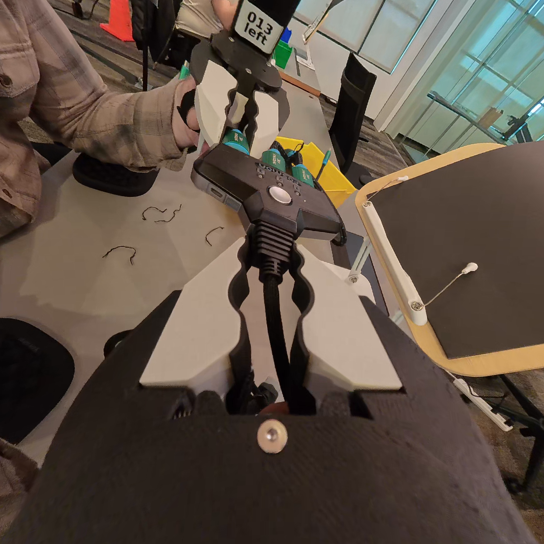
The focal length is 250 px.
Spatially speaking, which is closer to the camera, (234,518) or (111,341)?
(234,518)

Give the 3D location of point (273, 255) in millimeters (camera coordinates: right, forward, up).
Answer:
(1, 121, 9)

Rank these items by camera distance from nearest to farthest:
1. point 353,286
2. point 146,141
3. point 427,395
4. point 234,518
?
point 234,518
point 427,395
point 146,141
point 353,286

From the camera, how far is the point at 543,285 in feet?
0.87

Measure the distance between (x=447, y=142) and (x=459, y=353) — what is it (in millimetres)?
5701

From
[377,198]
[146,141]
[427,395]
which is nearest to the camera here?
[427,395]

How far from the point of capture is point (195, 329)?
7.8cm

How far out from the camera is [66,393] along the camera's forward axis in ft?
0.86

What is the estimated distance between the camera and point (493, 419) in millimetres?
1177

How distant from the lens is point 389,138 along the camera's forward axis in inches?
183.17

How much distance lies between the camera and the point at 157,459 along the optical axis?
0.05m

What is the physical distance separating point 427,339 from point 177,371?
301 mm

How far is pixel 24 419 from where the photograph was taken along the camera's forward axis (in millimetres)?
230

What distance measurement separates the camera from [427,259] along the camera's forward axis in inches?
12.87

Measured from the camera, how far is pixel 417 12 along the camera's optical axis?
374.5 cm

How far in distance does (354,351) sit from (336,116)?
68.56 inches

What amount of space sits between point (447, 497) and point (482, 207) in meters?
0.41

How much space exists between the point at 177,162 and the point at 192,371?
390mm

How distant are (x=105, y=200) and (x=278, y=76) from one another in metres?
0.36

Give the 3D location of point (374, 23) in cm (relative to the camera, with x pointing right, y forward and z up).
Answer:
(164.1, 384.3, 397.0)

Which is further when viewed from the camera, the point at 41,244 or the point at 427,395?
the point at 41,244

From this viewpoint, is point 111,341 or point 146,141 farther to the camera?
point 146,141

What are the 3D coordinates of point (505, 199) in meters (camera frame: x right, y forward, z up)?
(0.318, 0.333, 0.099)
